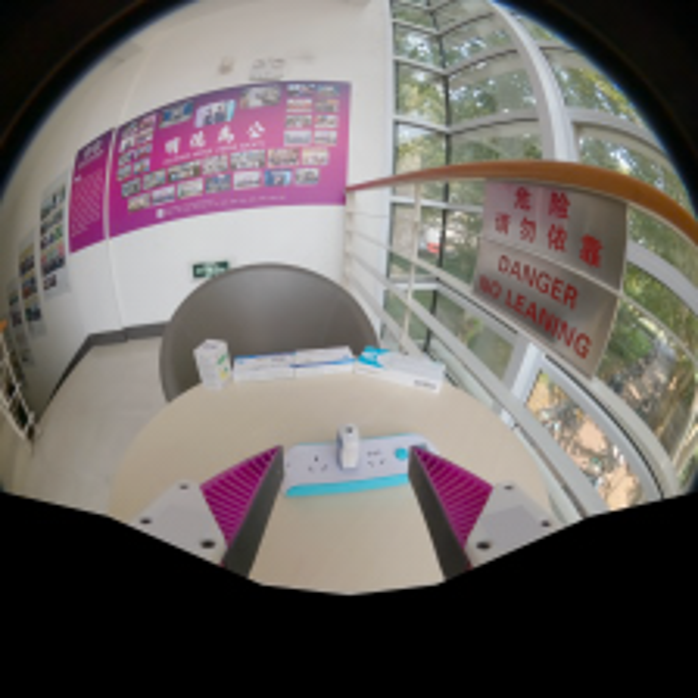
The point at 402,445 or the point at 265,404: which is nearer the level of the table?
The point at 265,404
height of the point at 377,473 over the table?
1.2 inches
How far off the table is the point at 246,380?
0.0 inches
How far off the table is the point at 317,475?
1.1 inches
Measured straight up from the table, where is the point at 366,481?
0.9 inches
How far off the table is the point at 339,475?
1.2 inches
